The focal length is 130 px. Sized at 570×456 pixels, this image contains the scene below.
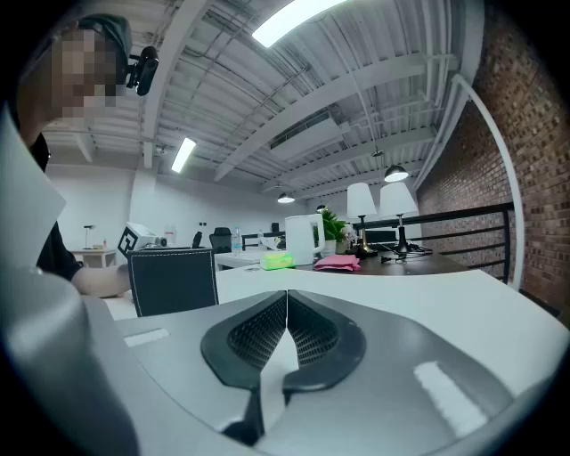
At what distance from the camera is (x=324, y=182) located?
501.2 cm

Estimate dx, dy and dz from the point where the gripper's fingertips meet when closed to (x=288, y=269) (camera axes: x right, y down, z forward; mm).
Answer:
(12, 118, 403)

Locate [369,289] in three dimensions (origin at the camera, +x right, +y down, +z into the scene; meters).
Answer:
(0.184, 0.145, 0.258)

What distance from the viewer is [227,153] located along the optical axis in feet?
9.947

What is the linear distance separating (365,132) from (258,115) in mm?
2330

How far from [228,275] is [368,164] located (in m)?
5.005

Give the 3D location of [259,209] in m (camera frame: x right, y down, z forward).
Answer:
(-0.989, -0.570, 4.813)

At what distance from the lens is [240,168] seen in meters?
3.838

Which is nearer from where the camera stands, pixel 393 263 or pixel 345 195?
pixel 393 263

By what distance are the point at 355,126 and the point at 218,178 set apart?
12.201 ft

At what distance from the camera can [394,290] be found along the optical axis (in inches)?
8.87

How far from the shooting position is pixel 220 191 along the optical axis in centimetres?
384.7

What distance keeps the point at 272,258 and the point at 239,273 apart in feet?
0.461

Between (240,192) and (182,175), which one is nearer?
(182,175)

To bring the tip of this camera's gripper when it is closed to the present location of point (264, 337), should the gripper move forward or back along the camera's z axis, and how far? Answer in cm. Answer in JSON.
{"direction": "back", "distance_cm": 2.8}

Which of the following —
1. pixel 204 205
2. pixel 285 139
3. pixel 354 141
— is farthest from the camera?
pixel 204 205

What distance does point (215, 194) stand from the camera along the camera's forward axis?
3711mm

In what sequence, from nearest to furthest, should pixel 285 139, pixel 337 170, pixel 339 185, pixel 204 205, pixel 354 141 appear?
pixel 285 139
pixel 354 141
pixel 204 205
pixel 337 170
pixel 339 185

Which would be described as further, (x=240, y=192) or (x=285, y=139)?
(x=240, y=192)

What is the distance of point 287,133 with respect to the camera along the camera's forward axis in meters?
2.434

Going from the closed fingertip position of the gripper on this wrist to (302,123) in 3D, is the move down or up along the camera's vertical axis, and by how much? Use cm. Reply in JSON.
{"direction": "up", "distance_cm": 200.4}

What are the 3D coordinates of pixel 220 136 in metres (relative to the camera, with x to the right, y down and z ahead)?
(-1.420, -1.898, 2.409)

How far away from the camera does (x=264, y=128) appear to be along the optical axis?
2.174m

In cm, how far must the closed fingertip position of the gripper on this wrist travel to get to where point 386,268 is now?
44.0

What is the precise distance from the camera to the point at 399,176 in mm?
2274

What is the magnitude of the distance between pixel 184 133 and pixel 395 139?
4.631 metres

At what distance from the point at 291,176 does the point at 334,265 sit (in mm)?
4144
